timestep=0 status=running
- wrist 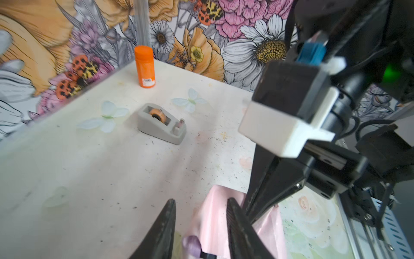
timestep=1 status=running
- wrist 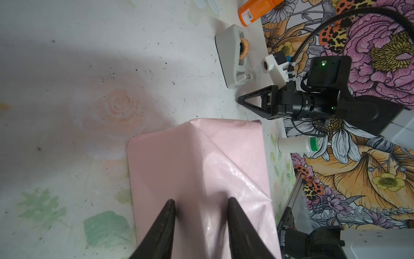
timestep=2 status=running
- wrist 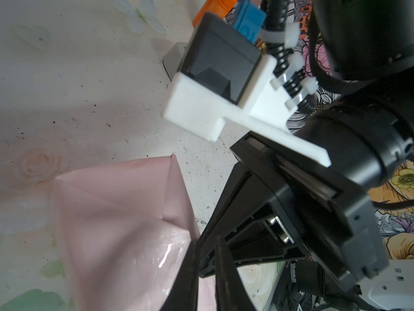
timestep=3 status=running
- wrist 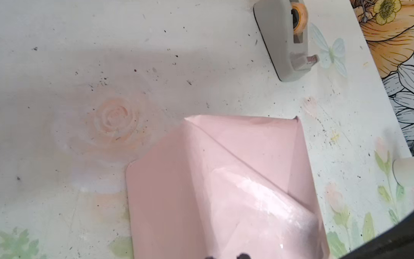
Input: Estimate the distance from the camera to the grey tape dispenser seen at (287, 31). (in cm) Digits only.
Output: 34.2
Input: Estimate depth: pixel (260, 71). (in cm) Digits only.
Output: 35.1
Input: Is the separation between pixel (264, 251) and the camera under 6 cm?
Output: No.
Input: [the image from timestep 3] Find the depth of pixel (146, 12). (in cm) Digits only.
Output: 28.4
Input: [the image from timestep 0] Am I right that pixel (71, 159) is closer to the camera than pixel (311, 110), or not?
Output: No.
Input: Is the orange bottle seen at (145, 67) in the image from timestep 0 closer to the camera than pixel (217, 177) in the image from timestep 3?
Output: No.
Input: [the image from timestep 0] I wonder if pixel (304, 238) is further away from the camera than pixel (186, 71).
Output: No.
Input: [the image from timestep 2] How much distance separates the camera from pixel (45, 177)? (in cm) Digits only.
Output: 19.4
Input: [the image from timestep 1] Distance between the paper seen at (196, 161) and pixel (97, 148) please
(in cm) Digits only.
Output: 13.3
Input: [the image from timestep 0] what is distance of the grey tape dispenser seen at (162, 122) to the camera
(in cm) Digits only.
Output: 34.9
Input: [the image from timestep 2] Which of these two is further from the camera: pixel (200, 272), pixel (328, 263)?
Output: pixel (200, 272)
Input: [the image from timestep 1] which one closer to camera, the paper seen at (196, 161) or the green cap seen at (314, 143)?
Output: paper
